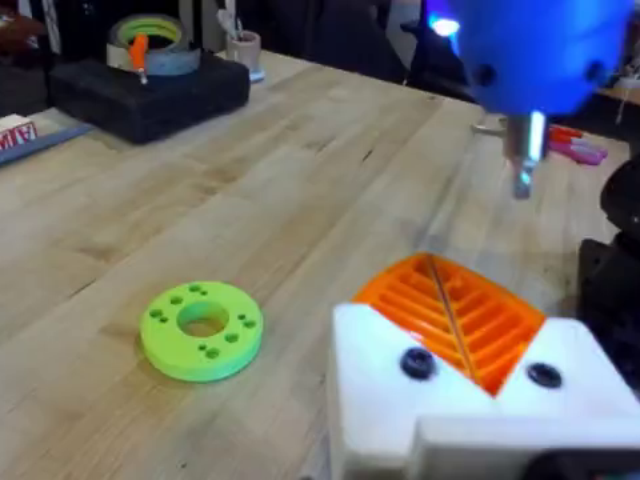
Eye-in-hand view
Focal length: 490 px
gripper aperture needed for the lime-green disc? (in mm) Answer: 86
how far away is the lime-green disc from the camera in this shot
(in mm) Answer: 376
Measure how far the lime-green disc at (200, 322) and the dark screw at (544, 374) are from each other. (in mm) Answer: 298
